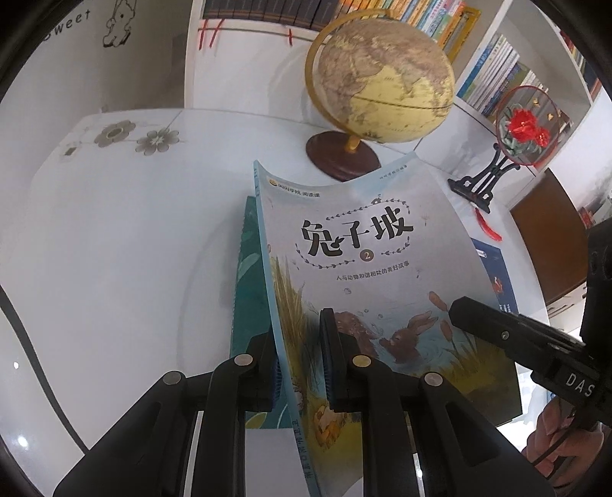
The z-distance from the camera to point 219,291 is 8.5in.
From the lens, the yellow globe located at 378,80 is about 7.3in away.
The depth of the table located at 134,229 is 8.6in.
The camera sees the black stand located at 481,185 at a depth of 17.3in.
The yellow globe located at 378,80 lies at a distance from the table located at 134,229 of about 12.4in.
